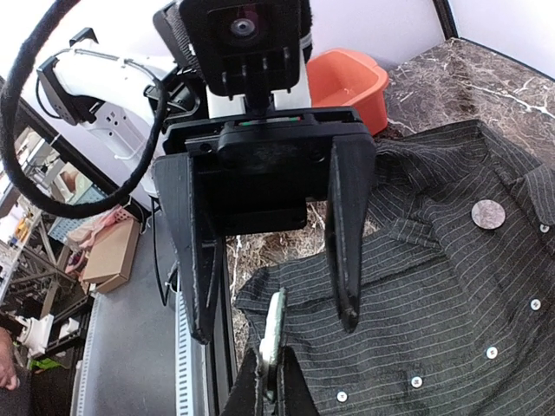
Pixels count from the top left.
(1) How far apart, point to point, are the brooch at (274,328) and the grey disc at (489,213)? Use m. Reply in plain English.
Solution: The distance of the brooch at (274,328) from the grey disc at (489,213) is about 0.328 meters.
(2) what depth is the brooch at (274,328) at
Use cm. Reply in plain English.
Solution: Measured from the camera, the brooch at (274,328) is 9.1 centimeters away.
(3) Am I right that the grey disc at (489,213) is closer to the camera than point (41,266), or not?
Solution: Yes.
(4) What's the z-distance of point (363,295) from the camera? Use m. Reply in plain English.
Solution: Point (363,295) has a depth from the camera of 0.344 meters.
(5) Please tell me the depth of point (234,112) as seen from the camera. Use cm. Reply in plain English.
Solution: The estimated depth of point (234,112) from the camera is 15.8 centimeters.
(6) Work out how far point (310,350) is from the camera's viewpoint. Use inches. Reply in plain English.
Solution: Point (310,350) is at a depth of 13.1 inches.
